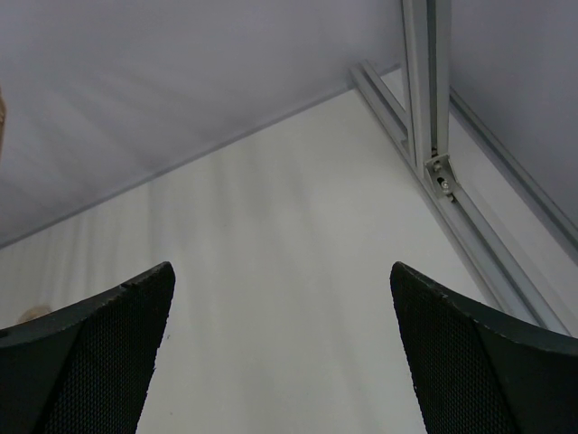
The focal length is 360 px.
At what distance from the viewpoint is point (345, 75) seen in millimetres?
723

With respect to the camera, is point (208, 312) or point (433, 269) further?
point (208, 312)

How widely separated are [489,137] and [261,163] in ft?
1.32

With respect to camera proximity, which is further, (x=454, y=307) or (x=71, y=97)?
(x=71, y=97)

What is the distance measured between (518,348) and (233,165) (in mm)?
684

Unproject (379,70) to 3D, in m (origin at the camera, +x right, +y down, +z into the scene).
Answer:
(0.186, -0.304, 0.719)

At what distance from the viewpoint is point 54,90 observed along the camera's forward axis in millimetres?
616

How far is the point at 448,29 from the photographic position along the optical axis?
33.8cm

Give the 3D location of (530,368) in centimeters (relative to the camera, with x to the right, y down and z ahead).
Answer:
(4.4, 2.7, 6.4)

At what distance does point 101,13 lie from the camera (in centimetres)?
54.1

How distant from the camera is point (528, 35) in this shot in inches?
17.02

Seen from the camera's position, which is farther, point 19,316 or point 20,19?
point 19,316

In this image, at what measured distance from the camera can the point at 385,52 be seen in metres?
0.70

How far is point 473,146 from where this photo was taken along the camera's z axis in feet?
1.82

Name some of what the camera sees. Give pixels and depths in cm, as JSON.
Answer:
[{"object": "frame rail", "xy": [470, 226], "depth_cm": 46.0}]

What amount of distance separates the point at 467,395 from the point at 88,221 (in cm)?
85.8

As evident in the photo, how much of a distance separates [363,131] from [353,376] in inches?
16.46

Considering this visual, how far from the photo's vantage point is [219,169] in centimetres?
72.8
